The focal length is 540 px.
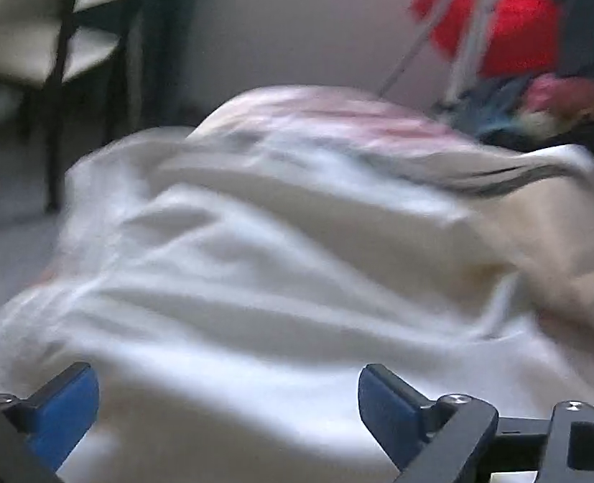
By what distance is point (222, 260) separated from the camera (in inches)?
15.86

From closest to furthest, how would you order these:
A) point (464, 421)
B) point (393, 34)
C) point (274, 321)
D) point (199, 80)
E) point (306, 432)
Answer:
point (464, 421), point (306, 432), point (274, 321), point (393, 34), point (199, 80)

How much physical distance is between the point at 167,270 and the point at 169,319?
0.058 metres

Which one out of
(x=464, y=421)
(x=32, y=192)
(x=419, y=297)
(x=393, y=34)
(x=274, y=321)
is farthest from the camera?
(x=393, y=34)

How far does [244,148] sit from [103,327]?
296 mm

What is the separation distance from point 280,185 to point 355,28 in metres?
1.456

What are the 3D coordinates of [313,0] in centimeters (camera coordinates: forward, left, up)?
(172.9, -7.4, 83.9)

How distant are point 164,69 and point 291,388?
72.38 inches

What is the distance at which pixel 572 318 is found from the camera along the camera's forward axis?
1.530 feet

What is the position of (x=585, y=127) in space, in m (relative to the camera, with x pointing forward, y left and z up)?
(1.207, -0.750, 0.288)

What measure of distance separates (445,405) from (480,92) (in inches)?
61.89

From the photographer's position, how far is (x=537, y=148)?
1.256 meters

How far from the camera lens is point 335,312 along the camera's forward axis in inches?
14.99

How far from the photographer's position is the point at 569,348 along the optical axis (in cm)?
43.1

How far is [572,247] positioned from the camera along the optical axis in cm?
48.3

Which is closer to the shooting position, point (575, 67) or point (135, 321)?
point (135, 321)

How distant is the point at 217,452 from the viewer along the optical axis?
25.9 cm

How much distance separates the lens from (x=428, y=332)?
38.8cm

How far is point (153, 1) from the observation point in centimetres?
178.3

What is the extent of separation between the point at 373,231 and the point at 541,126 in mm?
1110

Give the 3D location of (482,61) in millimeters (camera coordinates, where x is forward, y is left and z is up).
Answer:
(1336, -515, 484)

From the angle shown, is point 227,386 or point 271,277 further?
point 271,277
